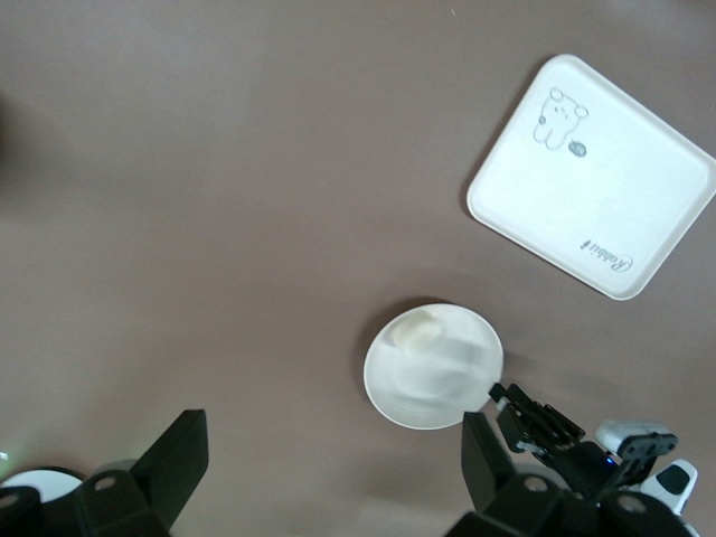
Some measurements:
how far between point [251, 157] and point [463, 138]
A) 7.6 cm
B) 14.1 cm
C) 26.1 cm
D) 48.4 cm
C)

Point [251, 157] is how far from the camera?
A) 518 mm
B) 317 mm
A)

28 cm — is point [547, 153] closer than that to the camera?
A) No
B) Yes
A)

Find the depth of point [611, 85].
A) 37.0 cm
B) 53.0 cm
B)

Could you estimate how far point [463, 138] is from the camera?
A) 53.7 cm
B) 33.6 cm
A)

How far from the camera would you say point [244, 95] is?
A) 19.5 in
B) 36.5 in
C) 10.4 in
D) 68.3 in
A)

